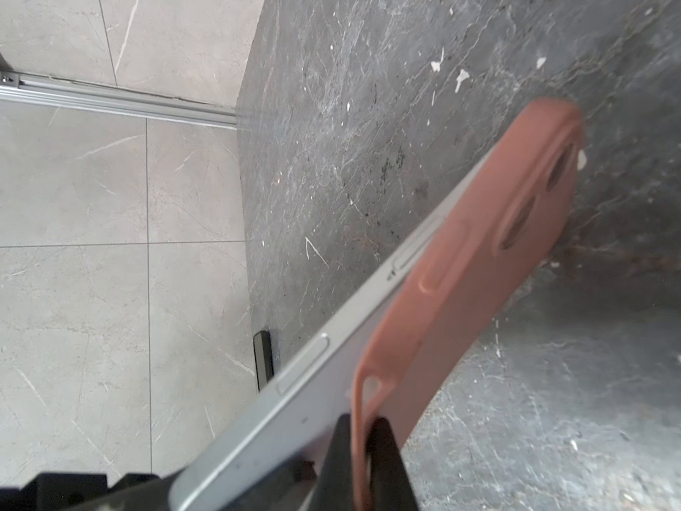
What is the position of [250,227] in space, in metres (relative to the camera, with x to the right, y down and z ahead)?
(-0.170, -0.052, 0.665)

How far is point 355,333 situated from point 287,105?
0.415 metres

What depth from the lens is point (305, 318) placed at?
0.410 metres

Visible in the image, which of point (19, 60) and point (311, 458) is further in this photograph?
point (19, 60)

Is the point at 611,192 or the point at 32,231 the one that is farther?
the point at 32,231

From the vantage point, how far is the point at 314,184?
369mm

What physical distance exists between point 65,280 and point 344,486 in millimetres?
770

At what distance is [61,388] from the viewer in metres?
0.630

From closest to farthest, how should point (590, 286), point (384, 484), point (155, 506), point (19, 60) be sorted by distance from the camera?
point (384, 484) < point (155, 506) < point (590, 286) < point (19, 60)

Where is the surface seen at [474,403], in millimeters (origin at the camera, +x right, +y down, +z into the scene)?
(72, 74, 183)

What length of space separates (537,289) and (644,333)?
1.59 inches

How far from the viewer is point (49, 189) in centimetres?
67.2

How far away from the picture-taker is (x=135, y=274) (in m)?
0.705

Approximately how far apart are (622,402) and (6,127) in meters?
0.940

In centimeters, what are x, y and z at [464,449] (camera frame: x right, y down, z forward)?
(7.0, 10.1, 19.1)

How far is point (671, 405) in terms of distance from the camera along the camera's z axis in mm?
107

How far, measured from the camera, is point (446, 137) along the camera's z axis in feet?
0.622

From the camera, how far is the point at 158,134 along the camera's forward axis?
770 mm

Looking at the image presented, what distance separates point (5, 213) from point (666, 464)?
34.89 inches

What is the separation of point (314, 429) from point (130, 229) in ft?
2.449

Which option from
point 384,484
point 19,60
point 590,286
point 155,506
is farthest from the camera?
point 19,60

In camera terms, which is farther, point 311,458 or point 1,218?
point 1,218

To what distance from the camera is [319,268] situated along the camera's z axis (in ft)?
1.206
